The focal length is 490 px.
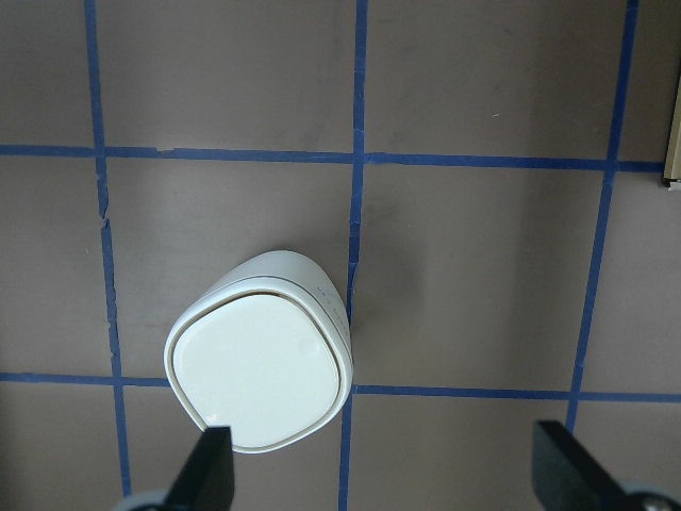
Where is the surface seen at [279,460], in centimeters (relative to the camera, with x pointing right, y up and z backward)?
(-7.4, -22.9, -54.0)

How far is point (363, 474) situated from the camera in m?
0.541

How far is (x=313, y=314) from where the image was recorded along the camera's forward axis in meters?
0.356

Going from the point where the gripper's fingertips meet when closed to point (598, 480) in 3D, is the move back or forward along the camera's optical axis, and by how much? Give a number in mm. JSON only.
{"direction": "back", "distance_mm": 48}

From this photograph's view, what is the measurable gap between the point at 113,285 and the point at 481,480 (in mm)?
443

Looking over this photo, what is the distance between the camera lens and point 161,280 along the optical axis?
1.617 ft

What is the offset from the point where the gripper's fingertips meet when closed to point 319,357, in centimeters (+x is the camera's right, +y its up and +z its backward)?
(-3.1, -1.7, -20.1)

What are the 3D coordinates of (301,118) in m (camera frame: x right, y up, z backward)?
(-0.042, 0.123, -0.453)

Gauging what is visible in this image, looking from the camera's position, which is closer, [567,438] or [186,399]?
[567,438]

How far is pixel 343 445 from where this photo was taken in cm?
53.3

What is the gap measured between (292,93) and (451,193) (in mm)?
175

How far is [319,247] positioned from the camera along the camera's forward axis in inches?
18.97

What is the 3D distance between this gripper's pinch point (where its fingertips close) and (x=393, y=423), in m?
0.388

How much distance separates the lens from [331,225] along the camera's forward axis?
477 millimetres

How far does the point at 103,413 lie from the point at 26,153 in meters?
0.279

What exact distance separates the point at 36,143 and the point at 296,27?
267 millimetres

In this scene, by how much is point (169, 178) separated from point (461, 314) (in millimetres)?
315

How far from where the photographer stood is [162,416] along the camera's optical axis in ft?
1.738

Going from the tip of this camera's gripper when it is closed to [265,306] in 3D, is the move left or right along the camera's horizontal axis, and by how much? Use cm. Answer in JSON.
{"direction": "left", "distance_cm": 6.9}

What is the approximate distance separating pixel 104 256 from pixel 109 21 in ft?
0.711

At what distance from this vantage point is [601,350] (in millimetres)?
503

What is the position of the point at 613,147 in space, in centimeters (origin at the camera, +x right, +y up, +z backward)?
(24.7, 9.7, -45.5)

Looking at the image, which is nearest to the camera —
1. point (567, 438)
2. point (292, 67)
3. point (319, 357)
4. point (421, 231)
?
point (567, 438)

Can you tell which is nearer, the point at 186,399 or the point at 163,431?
the point at 186,399

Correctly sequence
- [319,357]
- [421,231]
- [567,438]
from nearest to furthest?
[567,438]
[319,357]
[421,231]

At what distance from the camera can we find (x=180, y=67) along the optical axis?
1.455ft

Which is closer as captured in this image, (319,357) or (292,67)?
(319,357)
